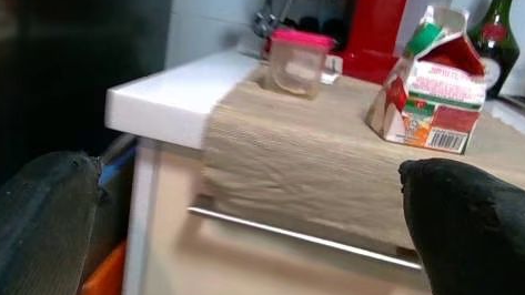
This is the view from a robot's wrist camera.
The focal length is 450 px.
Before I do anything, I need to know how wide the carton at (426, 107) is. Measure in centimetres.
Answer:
7.1 centimeters
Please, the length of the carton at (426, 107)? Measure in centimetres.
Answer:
10.5 centimeters
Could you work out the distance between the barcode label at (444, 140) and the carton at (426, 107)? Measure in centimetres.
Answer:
3.4 centimeters
